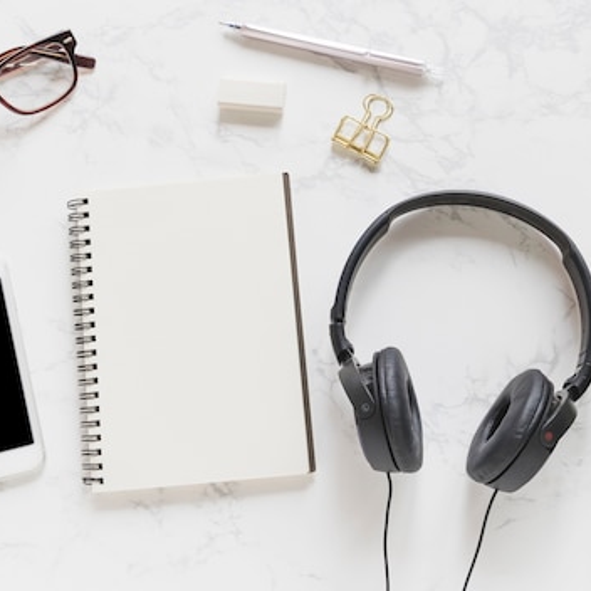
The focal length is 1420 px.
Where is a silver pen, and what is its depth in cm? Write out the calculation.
Pixel: (331, 49)
Edges: (222, 24), (428, 69)
Apparent size = sqrt((428 - 222)^2 + (69 - 24)^2) = 211 px
Real size: about 13.4 cm
Distance = focal length * real size / apparent size = 1420 * 13.4 / 211 = 90.2 cm
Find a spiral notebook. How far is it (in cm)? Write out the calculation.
Pixel: (190, 334)
Edges: (180, 183), (197, 482)
Apparent size = sqrt((197 - 180)^2 + (482 - 183)^2) = 299 px
Real size: about 19.2 cm
Distance = focal length * real size / apparent size = 1420 * 19.2 / 299 = 91.2 cm
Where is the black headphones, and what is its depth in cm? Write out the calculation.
Pixel: (514, 407)
Edges: (447, 192), (477, 481)
Apparent size = sqrt((477 - 447)^2 + (481 - 192)^2) = 291 px
Real size: about 16.8 cm
Distance = focal length * real size / apparent size = 1420 * 16.8 / 291 = 82.0 cm
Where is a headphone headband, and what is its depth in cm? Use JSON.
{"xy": [511, 212], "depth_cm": 86.9}
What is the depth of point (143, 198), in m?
0.908
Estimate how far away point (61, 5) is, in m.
0.918
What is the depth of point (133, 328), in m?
0.909
